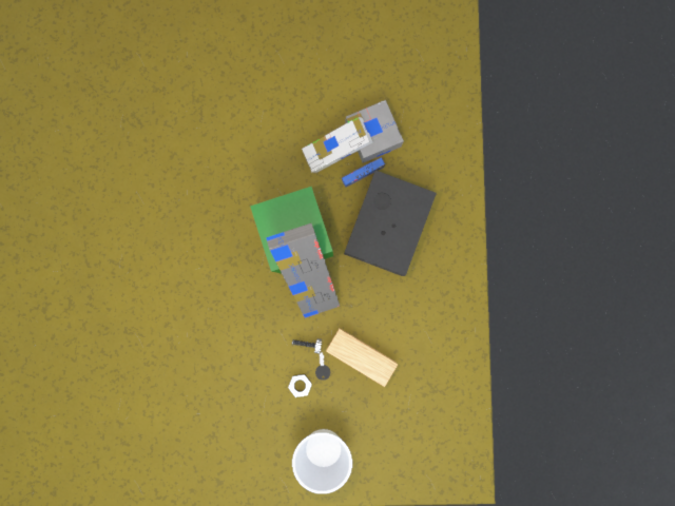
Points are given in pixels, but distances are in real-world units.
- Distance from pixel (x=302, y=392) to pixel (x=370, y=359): 5 inches
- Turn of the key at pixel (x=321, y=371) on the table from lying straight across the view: 65 degrees
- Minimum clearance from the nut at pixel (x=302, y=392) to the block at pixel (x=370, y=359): 2 inches
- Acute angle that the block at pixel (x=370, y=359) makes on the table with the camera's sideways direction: 31 degrees
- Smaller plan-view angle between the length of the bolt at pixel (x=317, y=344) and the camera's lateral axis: 9 degrees
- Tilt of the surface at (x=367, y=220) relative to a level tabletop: 0 degrees
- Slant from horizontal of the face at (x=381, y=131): 0 degrees
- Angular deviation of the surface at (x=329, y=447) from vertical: 90 degrees
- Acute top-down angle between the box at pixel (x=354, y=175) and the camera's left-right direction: 28 degrees
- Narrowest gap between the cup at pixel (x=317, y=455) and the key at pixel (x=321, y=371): 3 inches
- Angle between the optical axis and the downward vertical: 3 degrees
